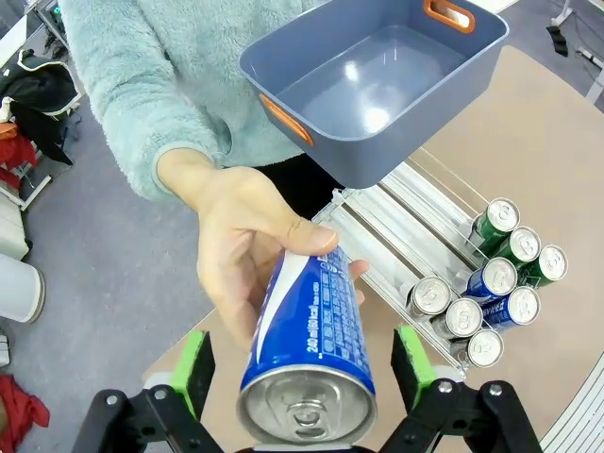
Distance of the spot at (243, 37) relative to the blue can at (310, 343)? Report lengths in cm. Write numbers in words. Forty-three centimetres
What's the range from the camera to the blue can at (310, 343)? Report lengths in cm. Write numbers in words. Eleven centimetres
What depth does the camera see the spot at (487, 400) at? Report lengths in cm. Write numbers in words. Eight centimetres
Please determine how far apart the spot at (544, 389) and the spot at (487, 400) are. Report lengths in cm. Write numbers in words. Fifty-five centimetres
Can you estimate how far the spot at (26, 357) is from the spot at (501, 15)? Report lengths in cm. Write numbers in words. Four hundred twenty-two centimetres
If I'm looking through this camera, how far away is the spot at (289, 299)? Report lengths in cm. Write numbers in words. Fourteen centimetres
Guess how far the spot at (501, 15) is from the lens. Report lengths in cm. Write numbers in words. One hundred ninety-five centimetres
